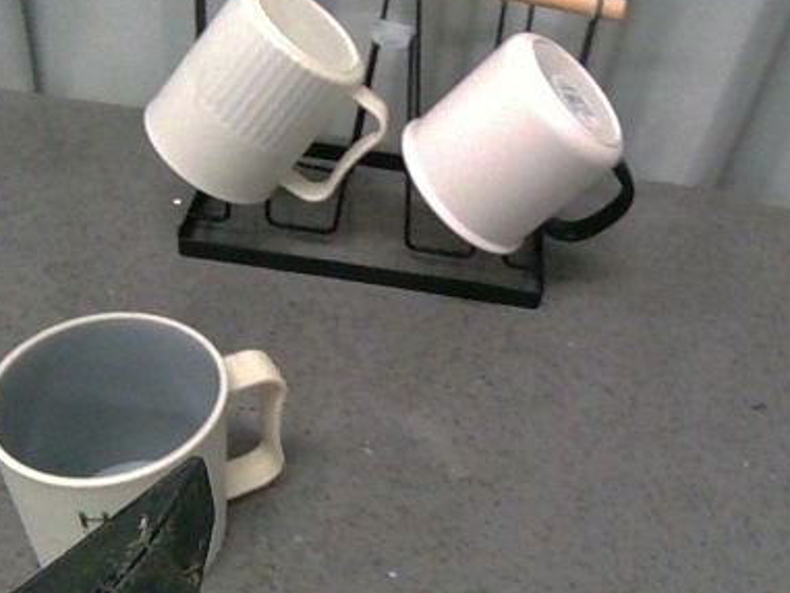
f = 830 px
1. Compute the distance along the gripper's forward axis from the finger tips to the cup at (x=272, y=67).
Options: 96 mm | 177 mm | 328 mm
328 mm
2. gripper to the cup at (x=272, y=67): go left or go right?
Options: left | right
left
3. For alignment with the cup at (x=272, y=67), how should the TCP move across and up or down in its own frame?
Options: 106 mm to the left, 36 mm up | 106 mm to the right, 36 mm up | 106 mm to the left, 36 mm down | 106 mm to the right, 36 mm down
106 mm to the left, 36 mm down
